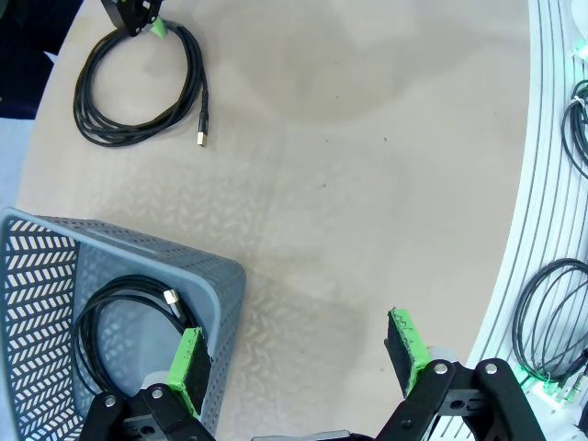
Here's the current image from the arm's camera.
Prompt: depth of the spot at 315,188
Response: 31.8 cm

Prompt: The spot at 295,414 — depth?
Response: 32.9 cm

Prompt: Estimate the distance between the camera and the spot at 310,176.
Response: 31.8 cm

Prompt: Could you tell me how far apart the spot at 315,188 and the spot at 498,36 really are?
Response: 29.6 cm

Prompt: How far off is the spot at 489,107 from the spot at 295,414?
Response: 40.0 cm

